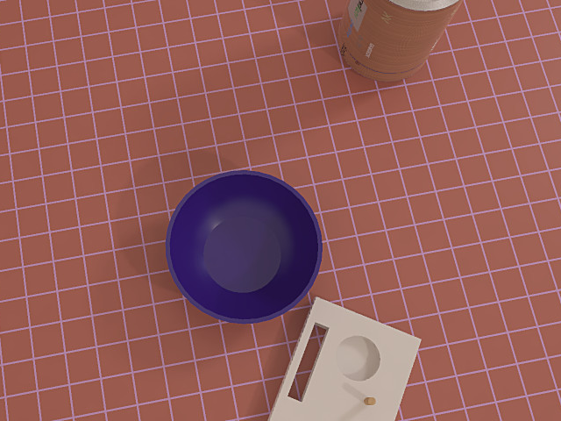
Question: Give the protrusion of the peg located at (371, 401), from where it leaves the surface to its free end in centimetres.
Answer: around 1.3 centimeters

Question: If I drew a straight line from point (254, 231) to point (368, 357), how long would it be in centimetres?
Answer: around 12.0 centimeters

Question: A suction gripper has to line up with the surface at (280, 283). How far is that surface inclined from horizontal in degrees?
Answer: around 41 deg

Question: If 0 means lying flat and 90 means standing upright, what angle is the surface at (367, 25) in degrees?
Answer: around 90 deg

